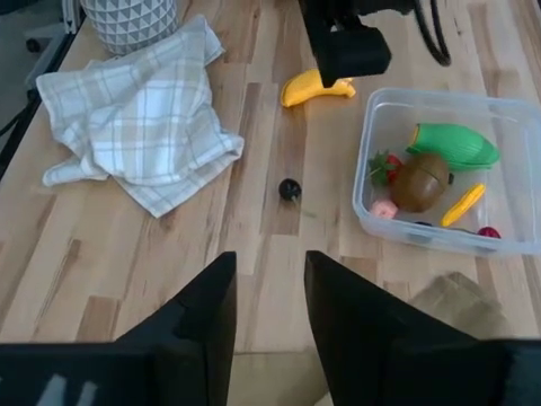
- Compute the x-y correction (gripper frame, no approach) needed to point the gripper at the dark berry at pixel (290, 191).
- The alignment correction needed for the dark berry at pixel (290, 191) in the tool frame is 4.5 centimeters right and 7.6 centimeters down.
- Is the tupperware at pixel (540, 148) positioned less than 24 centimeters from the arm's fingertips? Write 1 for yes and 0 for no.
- 0
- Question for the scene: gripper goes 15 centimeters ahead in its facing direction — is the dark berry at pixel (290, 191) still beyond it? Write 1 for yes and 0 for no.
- 1
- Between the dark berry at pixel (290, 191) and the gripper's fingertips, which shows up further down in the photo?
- The gripper's fingertips are further down in the photo.
